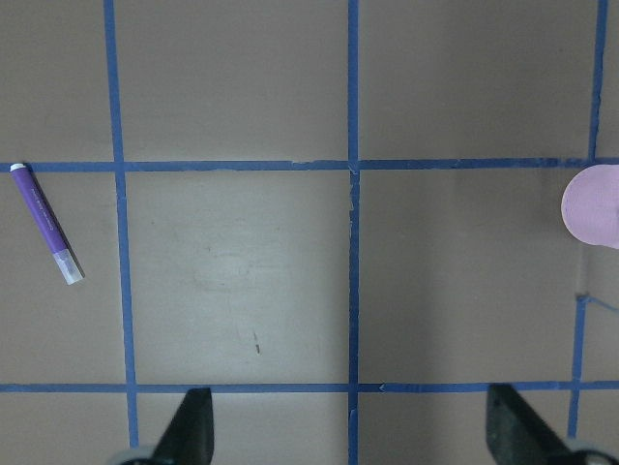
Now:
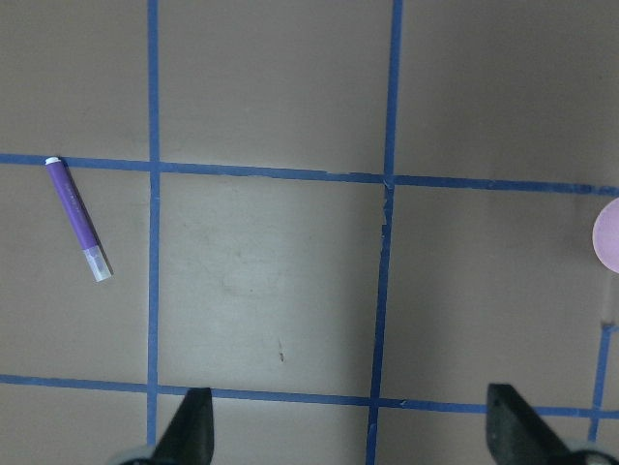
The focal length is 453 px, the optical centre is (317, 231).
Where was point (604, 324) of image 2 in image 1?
[578, 295]
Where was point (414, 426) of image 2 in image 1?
[396, 410]
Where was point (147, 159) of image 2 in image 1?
[111, 159]
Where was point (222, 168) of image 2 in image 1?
[186, 163]
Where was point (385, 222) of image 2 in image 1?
[352, 207]
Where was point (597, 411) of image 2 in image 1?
[577, 382]
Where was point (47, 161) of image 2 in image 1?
[12, 167]
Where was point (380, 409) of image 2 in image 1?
[360, 394]
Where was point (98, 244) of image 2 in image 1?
[67, 247]
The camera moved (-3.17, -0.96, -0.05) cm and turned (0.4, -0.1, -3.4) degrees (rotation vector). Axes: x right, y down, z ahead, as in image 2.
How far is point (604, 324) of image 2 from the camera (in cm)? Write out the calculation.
Match in image 1: (578, 295)
Lens distortion: small
Corrected for the turn = (578, 295) rotated by (-0.4, 0.1, 3.4) degrees = (575, 314)
Disparity in x = 575 - 604 = -29 px
Pixels from centre = 575 - 317 = 258 px
Depth = (focal length × move right - pixels from centre × move ahead) / disparity = (453 × (-3.17) - 258 × (-0.05)) / (-29) = (-1436.01 - (-12.9)) / (-29) = -1423.11 / (-29) = 49.1 cm
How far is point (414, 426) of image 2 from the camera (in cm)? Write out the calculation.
Match in image 1: (396, 410)
Lens distortion: small
Corrected for the turn = (396, 410) rotated by (-0.4, 0.1, 3.4) degrees = (386, 418)
Disparity in x = 386 - 414 = -28 px
Pixels from centre = 386 - 317 = 69 px
Depth = (focal length × move right - pixels from centre × move ahead) / disparity = (453 × (-3.17) - 69 × (-0.05)) / (-28) = (-1436.01 - (-3.45)) / (-28) = -1432.56 / (-28) = 51.2 cm
